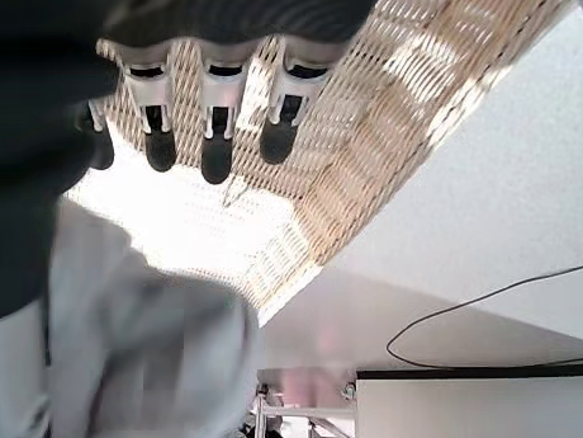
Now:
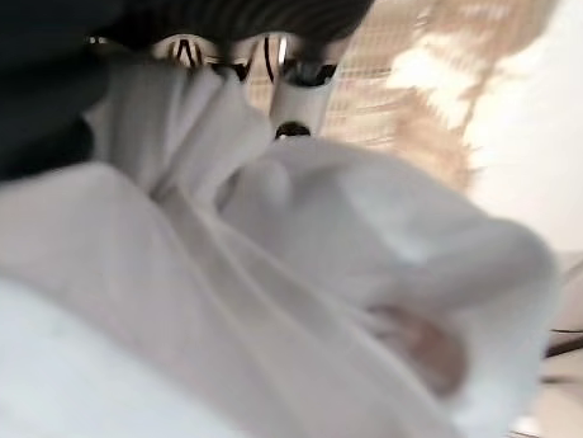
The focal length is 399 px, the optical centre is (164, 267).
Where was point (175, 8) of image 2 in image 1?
on the gripper
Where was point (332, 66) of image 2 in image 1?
on the gripper
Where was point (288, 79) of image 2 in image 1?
on the gripper
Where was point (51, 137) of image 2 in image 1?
on the gripper
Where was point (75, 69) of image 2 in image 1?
on the gripper
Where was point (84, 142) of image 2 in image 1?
on the gripper
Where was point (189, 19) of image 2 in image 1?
on the gripper
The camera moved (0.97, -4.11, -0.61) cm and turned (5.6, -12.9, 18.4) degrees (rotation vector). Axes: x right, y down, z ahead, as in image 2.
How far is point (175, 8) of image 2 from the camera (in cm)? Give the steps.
Match in image 1: it moves with the camera, so can't triangulate
Depth: about 7.5 cm
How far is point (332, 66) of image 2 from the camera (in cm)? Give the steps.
Match in image 1: it moves with the camera, so can't triangulate
Depth: about 10.3 cm
